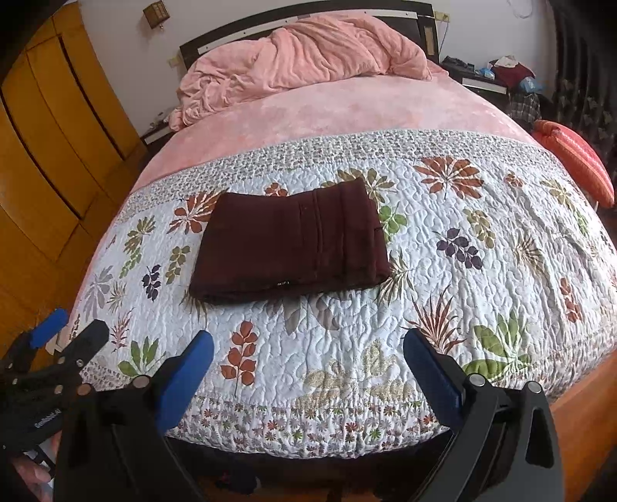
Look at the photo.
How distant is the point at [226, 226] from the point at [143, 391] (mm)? About 349 millimeters.
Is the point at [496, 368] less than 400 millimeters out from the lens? Yes.
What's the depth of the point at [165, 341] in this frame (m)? About 0.35 meters.
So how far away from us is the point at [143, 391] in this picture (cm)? About 6 centimeters.
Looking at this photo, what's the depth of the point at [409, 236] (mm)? About 362 millimeters.
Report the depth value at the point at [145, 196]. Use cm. About 66 centimeters.
